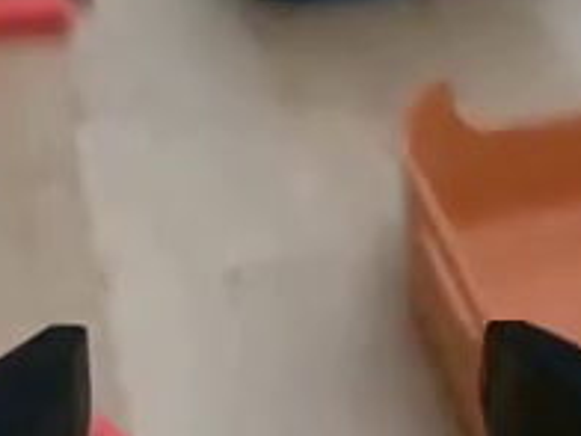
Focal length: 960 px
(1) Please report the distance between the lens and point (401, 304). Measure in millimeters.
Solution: 365
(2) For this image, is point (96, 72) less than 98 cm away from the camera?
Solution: Yes.
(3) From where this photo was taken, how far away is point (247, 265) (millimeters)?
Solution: 374
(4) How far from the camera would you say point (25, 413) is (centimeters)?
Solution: 8
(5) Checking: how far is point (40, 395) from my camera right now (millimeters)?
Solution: 82
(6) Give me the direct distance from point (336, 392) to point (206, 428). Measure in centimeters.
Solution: 5
